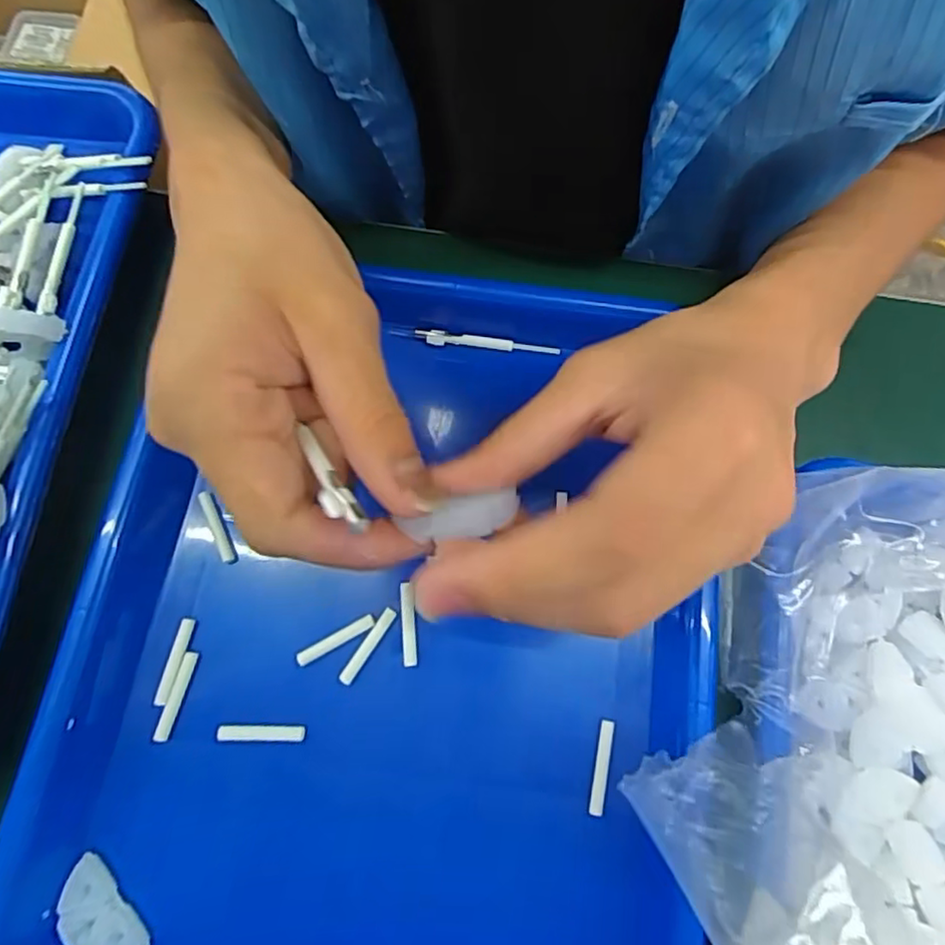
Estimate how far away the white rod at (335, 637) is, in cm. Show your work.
Opposite edges: (296, 662), (374, 619)
Real size ≈ 3.7 cm
Size in the image = √((374 - 296)² + (662 - 619)²) = 89 px
Focal length ≈ 630 px
Depth = focal length · real size / size in the image = 630 · 3.7 / 89 = 26.2 cm
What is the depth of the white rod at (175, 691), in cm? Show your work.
Opposite edges: (192, 651), (158, 743)
Real size ≈ 4.0 cm
Size in the image = √((192 - 158)² + (743 - 651)²) = 98 px
Depth = focal length · real size / size in the image = 630 · 4.0 / 98 = 25.7 cm
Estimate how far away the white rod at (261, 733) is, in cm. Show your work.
Opposite edges: (216, 733), (305, 734)
Real size ≈ 3.6 cm
Size in the image = √((305 - 216)² + (734 - 733)²) = 89 px
Depth = focal length · real size / size in the image = 630 · 3.6 / 89 = 25.5 cm
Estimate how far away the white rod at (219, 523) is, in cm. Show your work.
Opposite edges: (202, 490), (232, 564)
Real size ≈ 3.5 cm
Size in the image = √((232 - 202)² + (564 - 490)²) = 80 px
Depth = focal length · real size / size in the image = 630 · 3.5 / 80 = 27.6 cm
